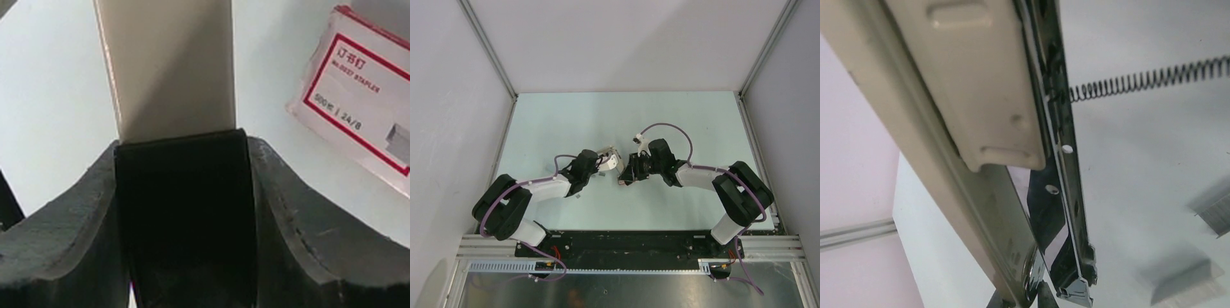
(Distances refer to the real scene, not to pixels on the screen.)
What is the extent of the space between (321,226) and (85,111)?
0.217m

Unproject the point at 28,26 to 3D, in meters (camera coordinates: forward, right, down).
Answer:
(0.316, -0.102, -0.073)

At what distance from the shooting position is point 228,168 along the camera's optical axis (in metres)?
0.116

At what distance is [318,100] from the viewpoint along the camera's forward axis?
0.198 meters

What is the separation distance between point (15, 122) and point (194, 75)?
9.66 inches

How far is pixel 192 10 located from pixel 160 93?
18 mm

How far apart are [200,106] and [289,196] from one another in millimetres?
28

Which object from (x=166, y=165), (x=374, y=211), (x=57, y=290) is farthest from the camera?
(x=374, y=211)

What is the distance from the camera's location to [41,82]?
1.022ft

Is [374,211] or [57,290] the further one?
[374,211]

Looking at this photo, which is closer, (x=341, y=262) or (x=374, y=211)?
(x=341, y=262)

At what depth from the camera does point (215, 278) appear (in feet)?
0.394

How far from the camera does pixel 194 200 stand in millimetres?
116

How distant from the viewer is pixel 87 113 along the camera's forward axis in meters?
0.286

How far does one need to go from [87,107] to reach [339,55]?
14.3 cm

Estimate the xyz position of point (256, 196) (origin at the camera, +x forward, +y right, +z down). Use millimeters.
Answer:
(110, 10, 8)

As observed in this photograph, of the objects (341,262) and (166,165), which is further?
(166,165)

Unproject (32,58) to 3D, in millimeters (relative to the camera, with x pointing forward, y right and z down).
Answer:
(315, -98, -55)

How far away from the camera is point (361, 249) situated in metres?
0.077

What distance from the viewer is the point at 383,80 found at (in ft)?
0.598

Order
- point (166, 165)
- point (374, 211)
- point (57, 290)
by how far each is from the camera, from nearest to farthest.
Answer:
point (57, 290)
point (166, 165)
point (374, 211)

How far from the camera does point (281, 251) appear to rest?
0.252 feet

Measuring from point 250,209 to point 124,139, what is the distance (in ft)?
0.097
